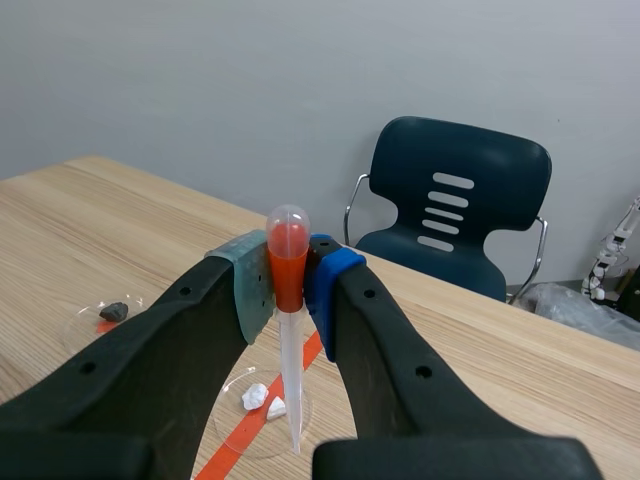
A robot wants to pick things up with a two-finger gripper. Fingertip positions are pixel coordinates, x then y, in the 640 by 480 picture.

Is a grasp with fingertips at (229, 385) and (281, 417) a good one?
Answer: No

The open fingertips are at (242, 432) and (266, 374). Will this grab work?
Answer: Yes

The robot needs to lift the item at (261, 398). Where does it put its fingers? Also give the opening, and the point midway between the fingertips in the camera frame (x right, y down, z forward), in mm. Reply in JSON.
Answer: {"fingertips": [[242, 421], [267, 382]], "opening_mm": 47, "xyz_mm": [-67, 156, 373]}

